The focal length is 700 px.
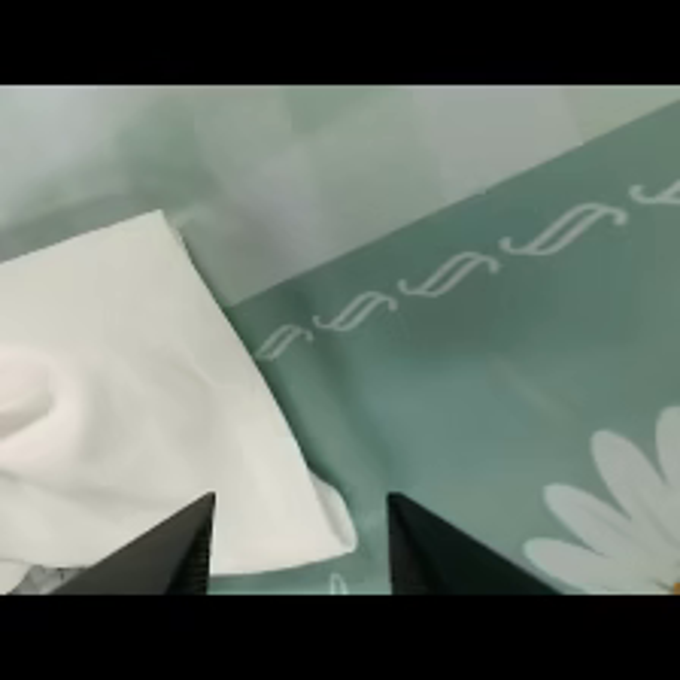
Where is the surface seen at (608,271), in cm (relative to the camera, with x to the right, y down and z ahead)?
(8.5, -2.9, 19.0)

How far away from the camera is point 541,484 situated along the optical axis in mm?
215

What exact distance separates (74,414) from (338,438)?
0.123 metres

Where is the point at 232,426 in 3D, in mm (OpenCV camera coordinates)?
(-25, 19, 275)

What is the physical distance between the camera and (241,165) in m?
0.248

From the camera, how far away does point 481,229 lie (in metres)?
0.206

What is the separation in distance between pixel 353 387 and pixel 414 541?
85mm

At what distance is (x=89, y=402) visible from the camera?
0.986 ft

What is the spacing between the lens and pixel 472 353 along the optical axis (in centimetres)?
21.7

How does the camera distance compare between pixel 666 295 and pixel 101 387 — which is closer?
pixel 666 295

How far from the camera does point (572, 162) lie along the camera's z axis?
0.188 metres

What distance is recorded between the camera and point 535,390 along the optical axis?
0.684 ft

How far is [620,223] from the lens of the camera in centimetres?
18.5

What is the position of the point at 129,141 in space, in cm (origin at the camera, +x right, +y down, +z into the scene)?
(-6.5, -9.2, 27.2)

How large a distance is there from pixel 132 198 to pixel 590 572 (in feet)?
0.702

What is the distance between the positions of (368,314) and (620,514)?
9.8cm

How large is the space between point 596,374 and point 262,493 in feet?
0.434

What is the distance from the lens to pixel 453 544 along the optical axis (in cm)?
15.8

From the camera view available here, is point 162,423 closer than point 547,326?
No

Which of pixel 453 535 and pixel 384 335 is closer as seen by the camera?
pixel 453 535
